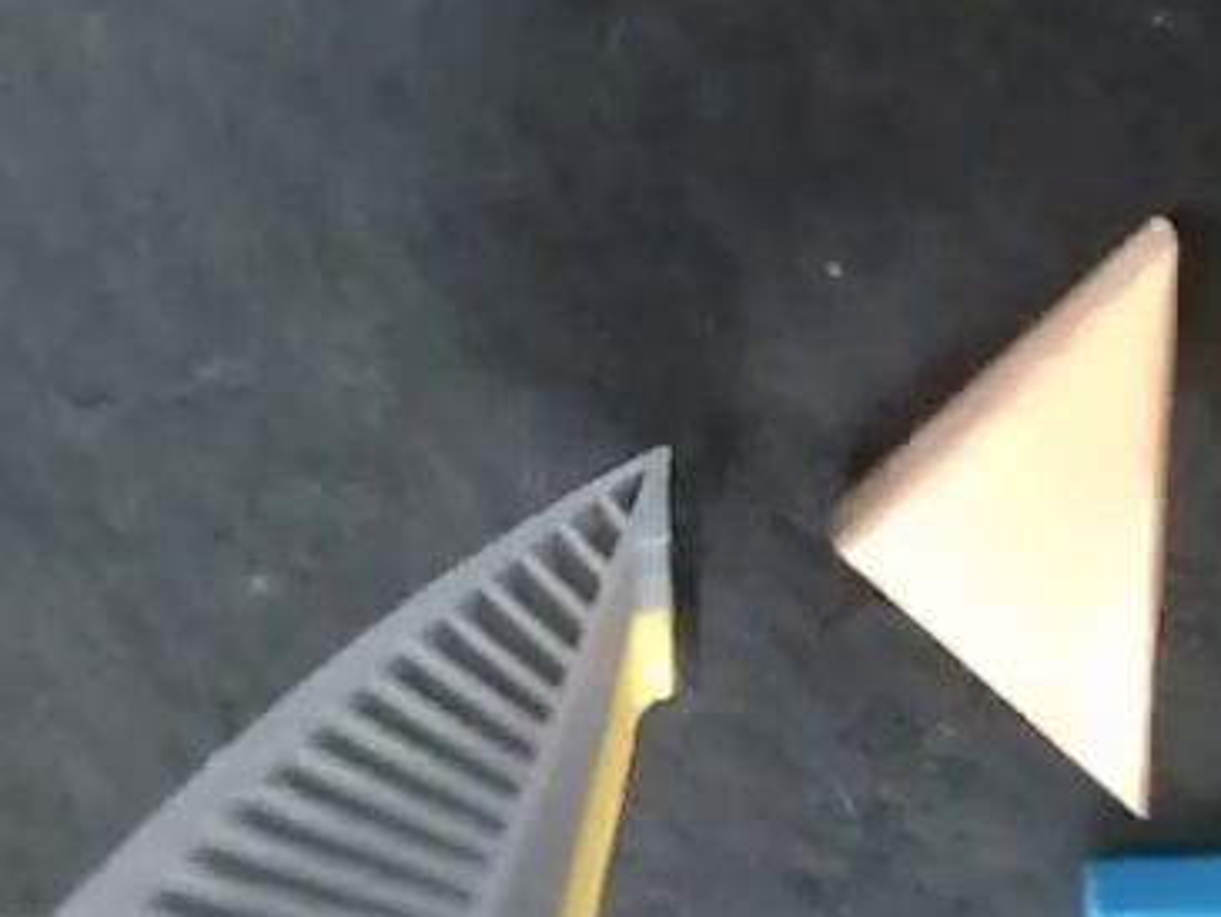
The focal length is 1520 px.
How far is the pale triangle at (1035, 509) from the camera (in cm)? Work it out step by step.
Physical size: about 2.6 cm
Edge pixels: (842, 498), (1163, 517)
Size in the image = sqrt((1163 - 842)^2 + (517 - 498)^2) = 322 px
Depth = focal length * physical size / size in the image = 1520 * 2.6 / 322 = 12.3 cm
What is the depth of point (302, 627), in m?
0.141
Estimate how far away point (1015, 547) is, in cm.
12.2
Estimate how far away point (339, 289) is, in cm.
13.0
